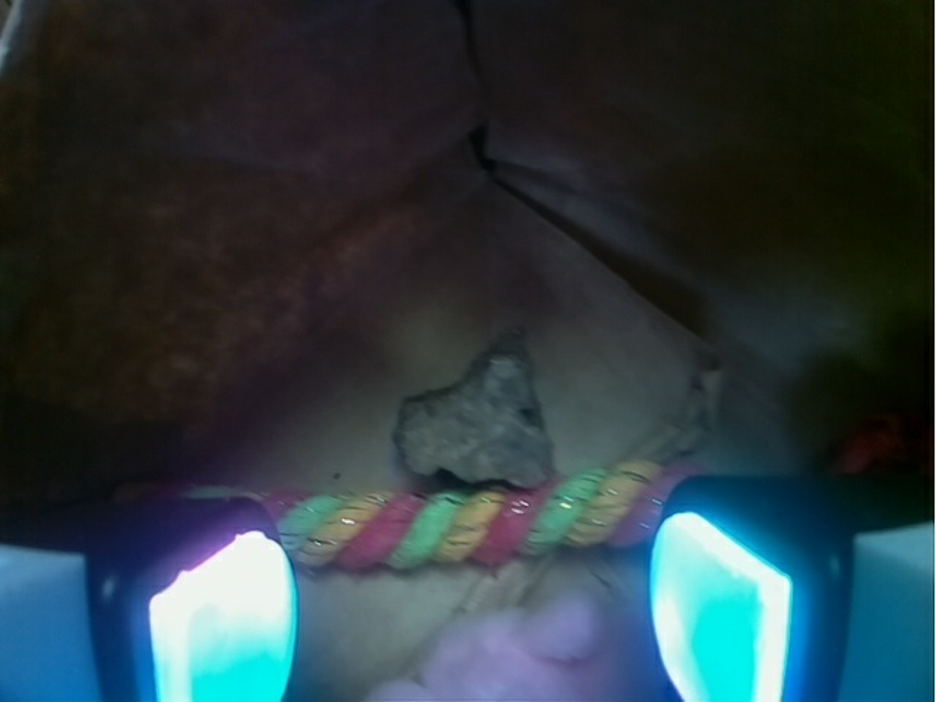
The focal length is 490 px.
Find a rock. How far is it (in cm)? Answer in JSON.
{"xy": [478, 416], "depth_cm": 10.5}
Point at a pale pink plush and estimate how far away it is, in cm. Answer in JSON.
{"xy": [534, 650], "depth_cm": 9.0}
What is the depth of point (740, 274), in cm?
12.3
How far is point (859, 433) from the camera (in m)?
0.100
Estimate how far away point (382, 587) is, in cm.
12.0
